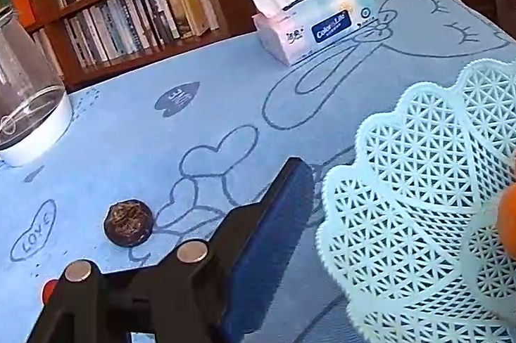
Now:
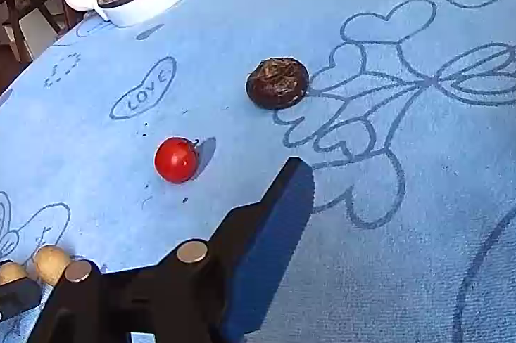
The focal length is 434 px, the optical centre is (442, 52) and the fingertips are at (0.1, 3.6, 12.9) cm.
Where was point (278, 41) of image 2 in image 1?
[129, 182]
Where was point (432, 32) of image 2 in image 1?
[252, 160]
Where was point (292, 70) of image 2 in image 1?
[136, 212]
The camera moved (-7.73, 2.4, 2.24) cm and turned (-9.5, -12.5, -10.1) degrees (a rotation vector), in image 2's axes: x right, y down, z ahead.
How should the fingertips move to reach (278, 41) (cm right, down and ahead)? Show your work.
In image 1: (129, 182)
Lens distortion: too large to triangulate
Depth by eye ~ 34.3 cm
Right of the camera ~ -13.7 cm
Down from the camera ~ -0.9 cm
From the fingertips = (right, down, depth) - fingertips = (-13.7, -0.9, 34.3) - (0.1, 3.6, 12.9) = (-13.8, -4.5, 21.4) cm
Between the fingers? no
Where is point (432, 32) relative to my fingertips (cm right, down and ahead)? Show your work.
In image 1: (252, 160)
Lens distortion: too large to triangulate
Depth by eye ~ 31.9 cm
Right of the camera = (x - centre x) * depth / focal length = (432 - 442) * 31.9 / 434 = -0.7 cm
Down from the camera = (y - centre y) * depth / focal length = (32 - 52) * 31.9 / 434 = -1.5 cm
From the fingertips = (right, down, depth) - fingertips = (-0.7, -1.5, 31.9) - (0.1, 3.6, 12.9) = (-0.8, -5.1, 19.0) cm
Between the fingers? no
